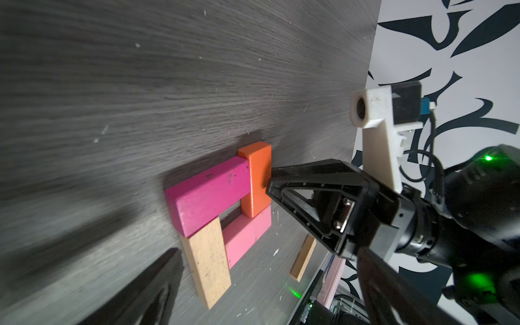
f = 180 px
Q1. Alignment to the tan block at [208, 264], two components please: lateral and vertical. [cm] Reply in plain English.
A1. 4.3 cm to the left and 4.1 cm down, roughly.

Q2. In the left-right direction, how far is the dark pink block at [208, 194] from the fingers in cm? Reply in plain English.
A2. From here, 3.8 cm to the left.

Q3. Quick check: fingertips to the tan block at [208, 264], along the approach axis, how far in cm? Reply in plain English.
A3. 2.5 cm.

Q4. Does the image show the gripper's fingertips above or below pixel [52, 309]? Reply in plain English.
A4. The gripper's fingertips appear above pixel [52, 309] in the image.

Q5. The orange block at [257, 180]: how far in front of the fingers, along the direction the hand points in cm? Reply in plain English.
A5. Still 7.2 cm.

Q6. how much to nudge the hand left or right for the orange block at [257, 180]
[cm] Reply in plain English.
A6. Maybe 0.6 cm to the left.

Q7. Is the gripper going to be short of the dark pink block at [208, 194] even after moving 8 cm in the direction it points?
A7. no

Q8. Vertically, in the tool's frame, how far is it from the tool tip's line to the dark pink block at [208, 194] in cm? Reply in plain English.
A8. Go 1.3 cm up.

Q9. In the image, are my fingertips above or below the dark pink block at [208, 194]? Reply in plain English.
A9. The fingertips appear below the dark pink block at [208, 194] in the image.

